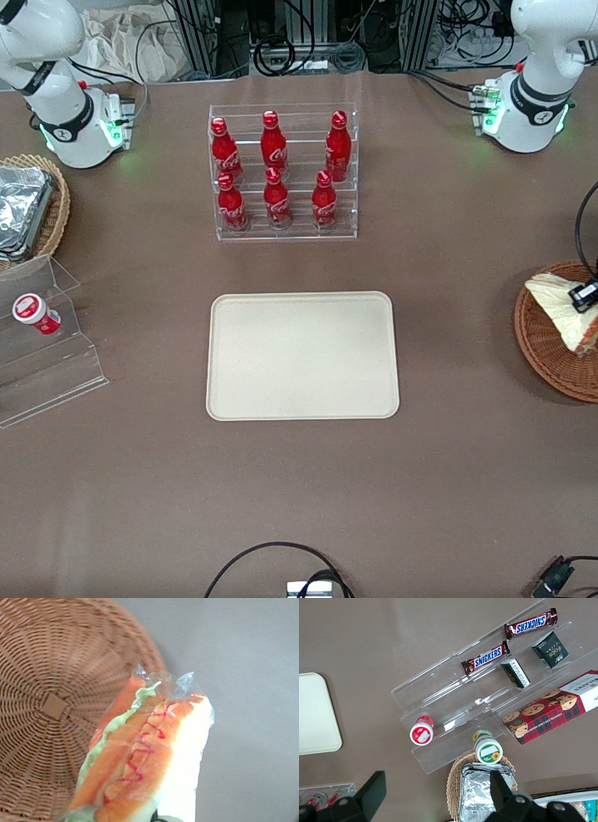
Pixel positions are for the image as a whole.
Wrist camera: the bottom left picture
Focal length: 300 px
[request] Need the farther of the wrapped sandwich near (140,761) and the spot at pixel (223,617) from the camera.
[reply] the spot at pixel (223,617)
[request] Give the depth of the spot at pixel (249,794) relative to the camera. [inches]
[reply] 16.4 inches
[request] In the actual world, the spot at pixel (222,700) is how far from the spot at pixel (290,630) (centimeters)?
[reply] 12.8 centimeters
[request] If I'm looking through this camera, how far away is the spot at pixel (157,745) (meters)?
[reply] 0.139 meters
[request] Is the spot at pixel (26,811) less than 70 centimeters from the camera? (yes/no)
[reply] yes
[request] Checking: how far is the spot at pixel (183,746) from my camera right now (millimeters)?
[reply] 151 millimeters
